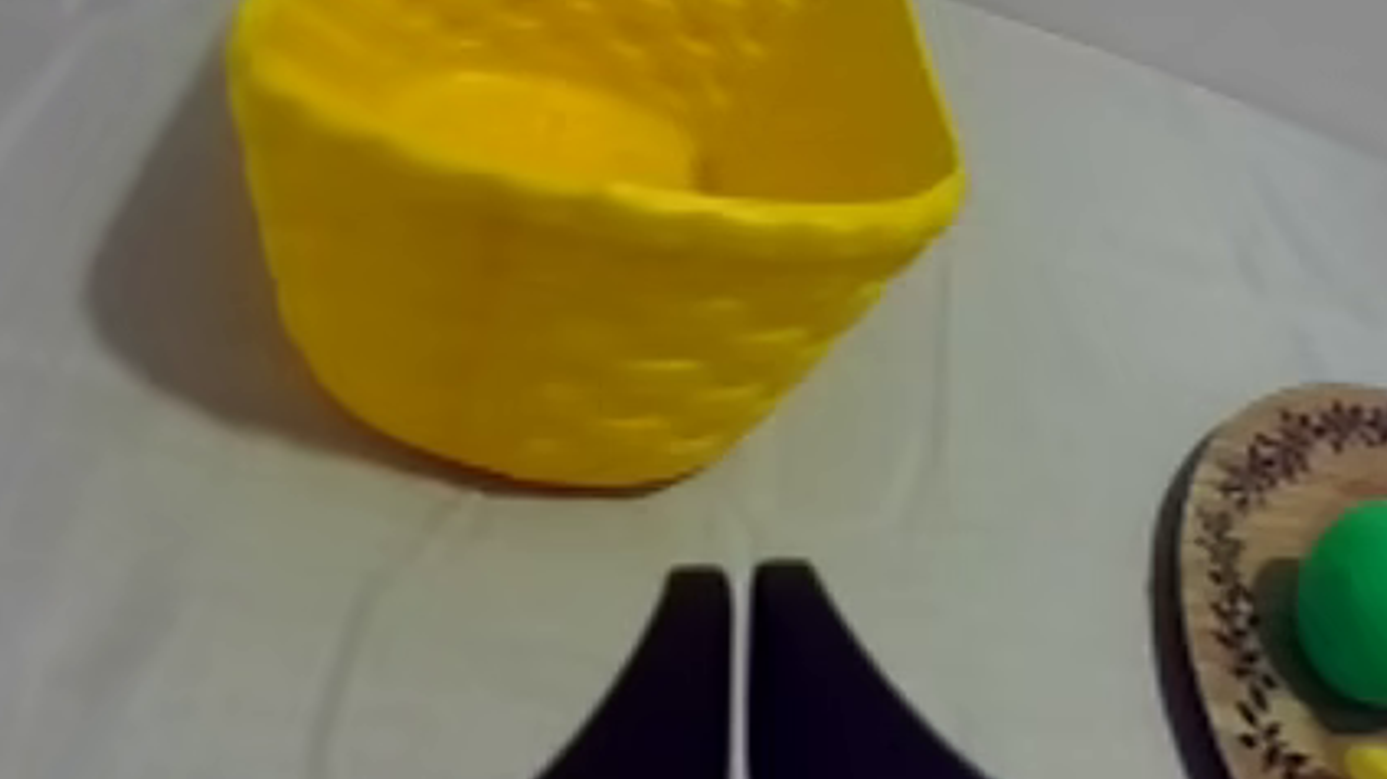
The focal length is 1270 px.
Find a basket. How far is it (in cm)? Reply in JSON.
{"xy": [596, 135], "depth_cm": 47.8}
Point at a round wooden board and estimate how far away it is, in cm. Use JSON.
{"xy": [1323, 450], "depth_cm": 48.4}
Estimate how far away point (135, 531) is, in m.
0.32
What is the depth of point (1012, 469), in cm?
43.9
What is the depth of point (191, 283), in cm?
39.3
